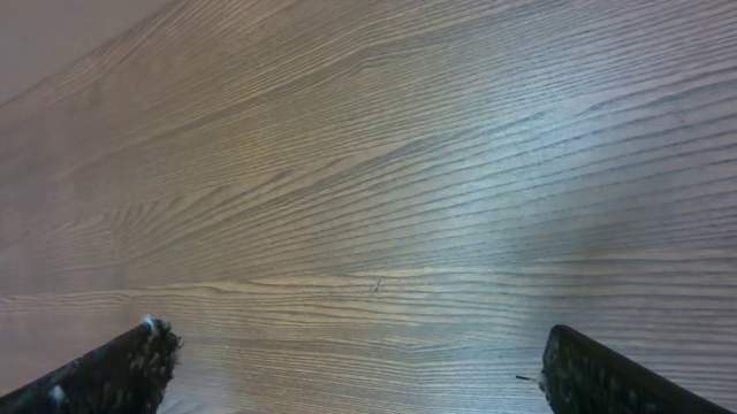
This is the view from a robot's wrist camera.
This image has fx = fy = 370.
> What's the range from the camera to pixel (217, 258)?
The depth is 478 mm.
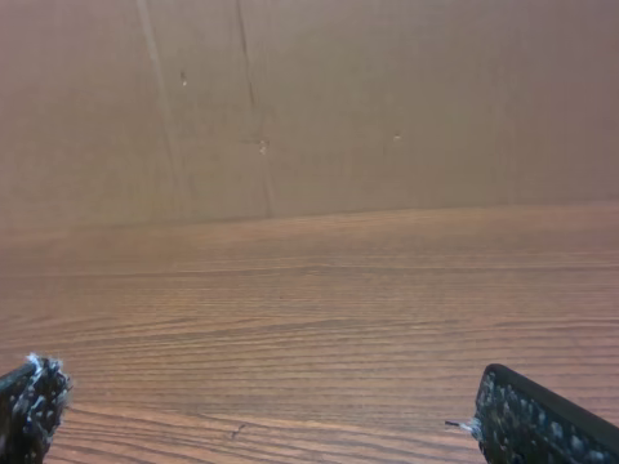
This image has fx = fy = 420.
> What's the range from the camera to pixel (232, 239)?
The depth is 605 mm.
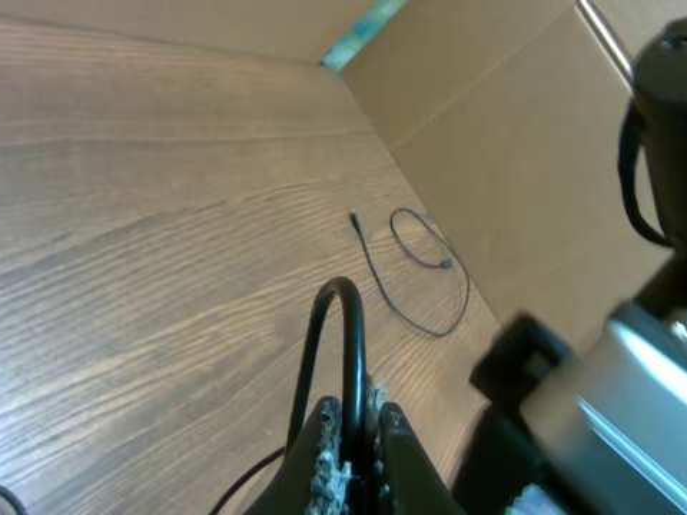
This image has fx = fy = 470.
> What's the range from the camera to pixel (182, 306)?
The depth is 483 mm.
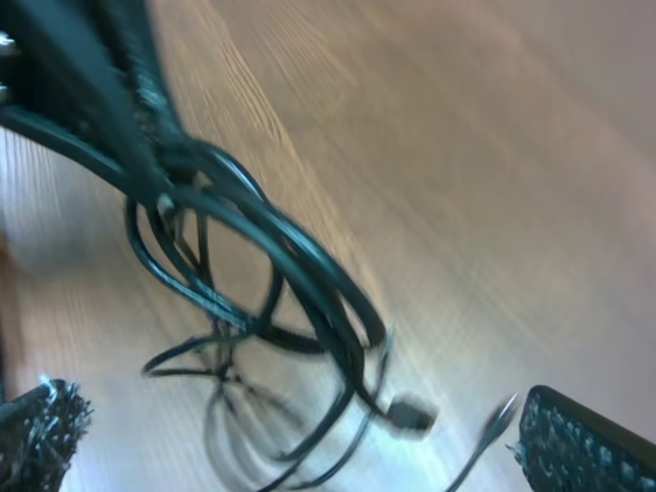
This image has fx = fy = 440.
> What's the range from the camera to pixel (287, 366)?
The depth is 419 mm.
